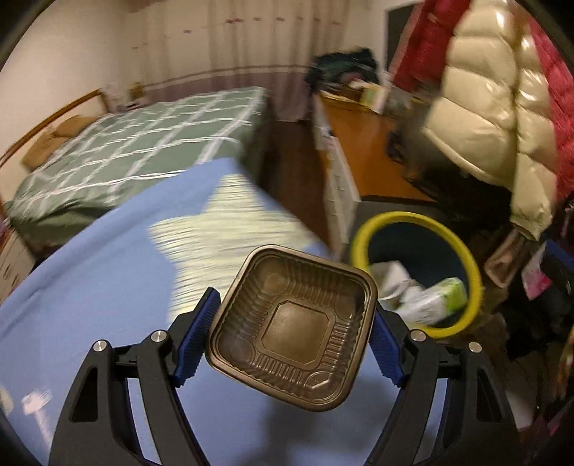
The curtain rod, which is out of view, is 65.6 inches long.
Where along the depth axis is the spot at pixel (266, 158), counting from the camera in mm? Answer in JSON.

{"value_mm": 1949}

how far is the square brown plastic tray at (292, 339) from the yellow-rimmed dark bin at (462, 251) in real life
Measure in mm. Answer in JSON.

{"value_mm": 377}

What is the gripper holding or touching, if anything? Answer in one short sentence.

The gripper is holding a brown square tray between its black fingers.

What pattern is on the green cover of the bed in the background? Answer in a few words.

White crisscrossing lines

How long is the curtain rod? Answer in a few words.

65.6 inches

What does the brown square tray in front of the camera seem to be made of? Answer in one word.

Plastic

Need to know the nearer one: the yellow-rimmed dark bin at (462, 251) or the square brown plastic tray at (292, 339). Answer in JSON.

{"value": "square brown plastic tray"}

